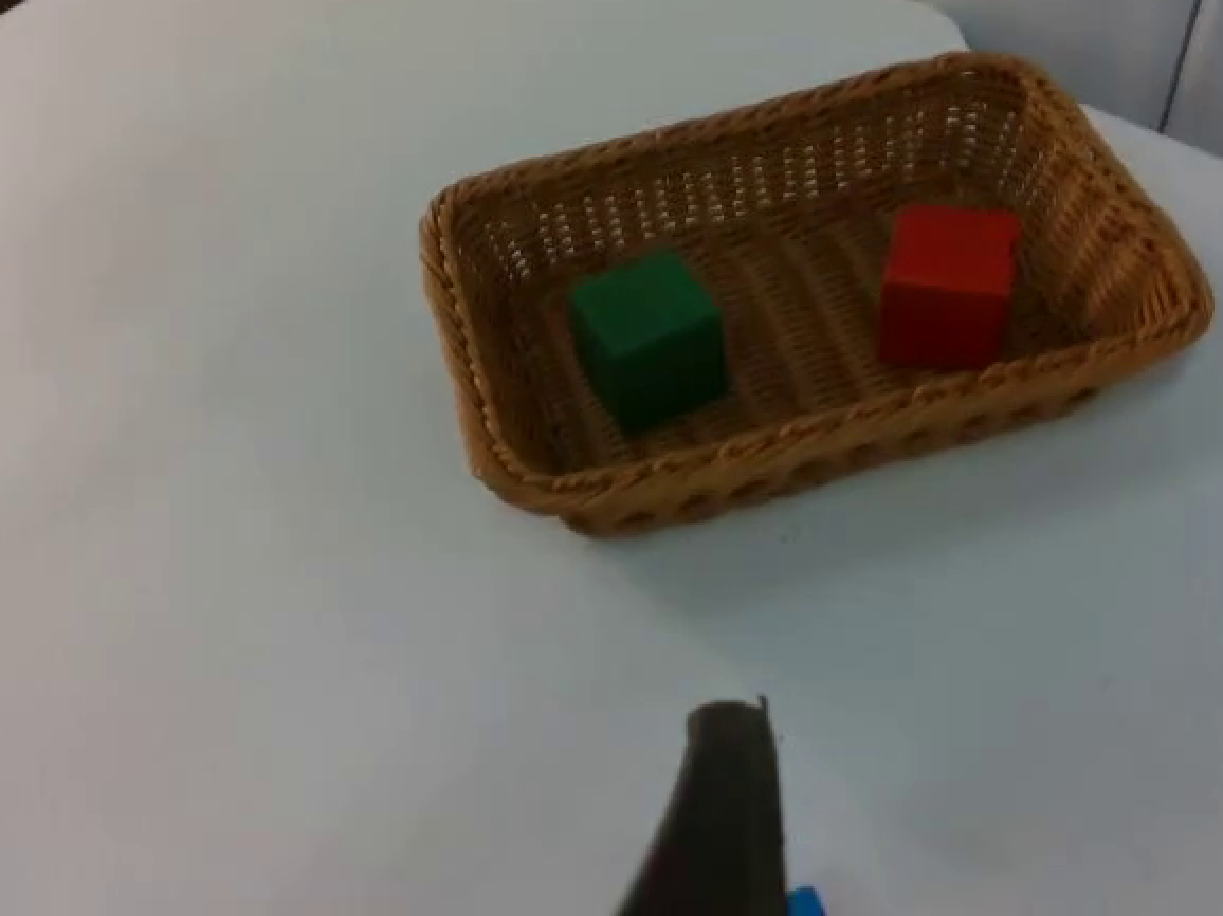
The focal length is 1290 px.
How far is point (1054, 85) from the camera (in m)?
0.579
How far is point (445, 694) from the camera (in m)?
0.491
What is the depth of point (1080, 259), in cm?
55.9
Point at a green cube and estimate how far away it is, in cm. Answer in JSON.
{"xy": [646, 318], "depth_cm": 51.4}
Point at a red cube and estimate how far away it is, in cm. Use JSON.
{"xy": [951, 261], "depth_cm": 52.2}
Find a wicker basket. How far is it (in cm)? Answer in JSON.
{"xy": [777, 195], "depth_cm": 60.6}
